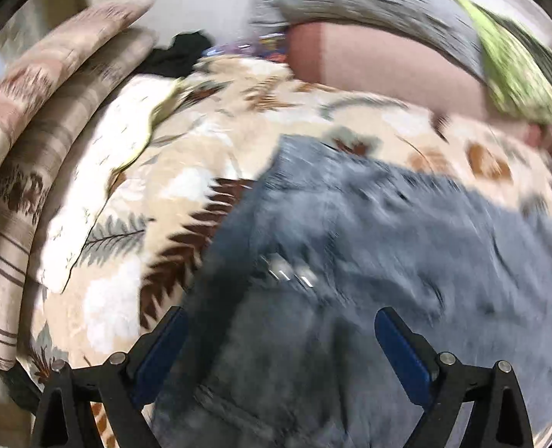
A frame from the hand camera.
How much distance separates the camera from point (387, 56)? Give it in meters. Roughly 0.411 metres from the viewpoint.
Depth to point (203, 413), please. Give it in meters. About 0.123 metres.
Next: point (236, 442) or point (151, 274), which is closer to the camera? Point (236, 442) is closest.
Distance from camera: which is greater, point (357, 117) or point (292, 361)? My answer is point (357, 117).
How far off is point (199, 114) from whoever took this picture? Give it in meters. Roughly 0.408 metres from the viewpoint.
For the log: distance between point (151, 274) and point (199, 114)? Give it in meters. They're about 0.335 metres apart.
